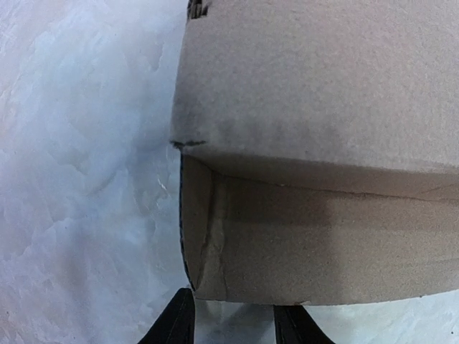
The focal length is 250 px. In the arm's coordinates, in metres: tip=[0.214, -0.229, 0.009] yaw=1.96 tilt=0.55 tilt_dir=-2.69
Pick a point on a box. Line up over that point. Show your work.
Box: pixel (316, 123)
Where the gripper would land: (233, 297)
Offset right in the picture ~ 0.024 m
Offset up in the picture ~ 0.059 m
Picture right, in the arm's axes = (cos(yaw), sin(yaw)) = (cos(1.96), sin(1.96)) = (-0.379, 0.925)
Picture up, in the arm's axes = (-sin(yaw), cos(yaw)) = (-0.925, -0.379)
Move = offset right * picture right + offset up * picture up = 0.024 * (-0.379, 0.925) + 0.059 * (-0.925, -0.379) = (-0.064, 0.000) m
New position = tip + move = (0.214, -0.229) + (-0.064, 0.000) = (0.150, -0.229) m
Length of the move = sqrt((-0.064)**2 + 0.000**2) = 0.064 m
Already lined up (within 0.02 m)? 0.064 >= 0.02, so no
